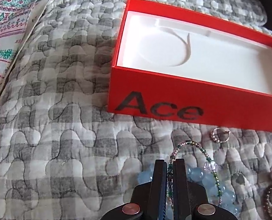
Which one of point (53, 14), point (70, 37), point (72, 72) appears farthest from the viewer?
point (53, 14)

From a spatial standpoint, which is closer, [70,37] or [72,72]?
[72,72]

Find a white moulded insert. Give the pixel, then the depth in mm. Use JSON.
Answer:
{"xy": [202, 61], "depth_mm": 189}

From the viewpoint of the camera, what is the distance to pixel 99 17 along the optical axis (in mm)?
250

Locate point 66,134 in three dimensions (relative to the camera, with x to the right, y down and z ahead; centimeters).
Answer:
(-5.6, 2.0, 16.9)

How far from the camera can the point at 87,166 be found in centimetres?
15.7

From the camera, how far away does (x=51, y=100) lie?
0.599 feet

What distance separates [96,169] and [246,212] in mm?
127

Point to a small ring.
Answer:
[219,135]

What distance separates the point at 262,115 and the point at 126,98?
0.121m

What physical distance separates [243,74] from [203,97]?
0.065 meters

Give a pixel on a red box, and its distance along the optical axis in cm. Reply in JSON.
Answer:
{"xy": [202, 105], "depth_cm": 16.7}

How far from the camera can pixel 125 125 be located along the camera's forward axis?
181 mm

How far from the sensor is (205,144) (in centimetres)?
18.4

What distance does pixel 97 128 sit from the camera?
0.176 m

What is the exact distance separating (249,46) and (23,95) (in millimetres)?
232

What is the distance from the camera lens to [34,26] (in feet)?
0.811

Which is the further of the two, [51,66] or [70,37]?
[70,37]

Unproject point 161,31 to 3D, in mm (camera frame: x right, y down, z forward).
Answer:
(23, -74, 198)

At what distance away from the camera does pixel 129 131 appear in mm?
181
